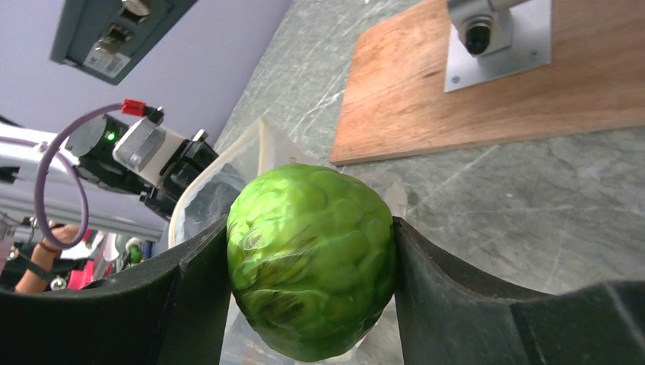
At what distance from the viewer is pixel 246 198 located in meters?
0.119

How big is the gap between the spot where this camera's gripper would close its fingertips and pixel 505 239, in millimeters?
203

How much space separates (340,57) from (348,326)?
1.718 ft

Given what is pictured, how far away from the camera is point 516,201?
0.281 m

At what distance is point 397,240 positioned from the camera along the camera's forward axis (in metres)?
0.122

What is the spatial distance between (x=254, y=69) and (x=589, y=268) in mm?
848

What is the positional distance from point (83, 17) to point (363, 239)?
19.1 centimetres

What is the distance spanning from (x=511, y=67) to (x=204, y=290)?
12.92 inches

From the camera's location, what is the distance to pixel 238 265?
0.107 metres

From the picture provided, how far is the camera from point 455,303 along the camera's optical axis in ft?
0.220

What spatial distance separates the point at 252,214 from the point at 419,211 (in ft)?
0.876

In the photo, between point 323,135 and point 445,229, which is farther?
point 323,135

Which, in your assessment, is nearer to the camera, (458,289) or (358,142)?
(458,289)

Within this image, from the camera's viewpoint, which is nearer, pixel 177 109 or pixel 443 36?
pixel 443 36

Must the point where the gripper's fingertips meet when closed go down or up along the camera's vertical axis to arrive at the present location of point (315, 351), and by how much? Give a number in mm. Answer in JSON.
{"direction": "down", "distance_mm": 37}

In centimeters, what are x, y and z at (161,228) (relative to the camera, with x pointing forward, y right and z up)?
(95.6, -48.6, -13.8)

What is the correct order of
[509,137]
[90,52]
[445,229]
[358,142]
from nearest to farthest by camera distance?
[90,52] → [509,137] → [445,229] → [358,142]

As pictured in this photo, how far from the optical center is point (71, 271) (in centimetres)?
142.3

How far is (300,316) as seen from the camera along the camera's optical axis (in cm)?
10.0

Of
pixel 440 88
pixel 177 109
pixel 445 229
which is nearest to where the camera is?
pixel 445 229

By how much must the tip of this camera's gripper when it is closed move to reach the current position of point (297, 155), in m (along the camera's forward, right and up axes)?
(0.061, -0.014, 0.035)

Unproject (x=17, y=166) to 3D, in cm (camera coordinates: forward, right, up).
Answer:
(51.2, -48.7, 2.2)

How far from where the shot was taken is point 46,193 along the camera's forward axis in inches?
30.83

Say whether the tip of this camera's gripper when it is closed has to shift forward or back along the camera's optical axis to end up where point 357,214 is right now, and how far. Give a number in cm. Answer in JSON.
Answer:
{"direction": "back", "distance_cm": 3.7}

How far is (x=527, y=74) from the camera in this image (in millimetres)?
298

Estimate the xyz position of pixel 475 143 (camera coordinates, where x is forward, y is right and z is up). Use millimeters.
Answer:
(318, 142, 36)
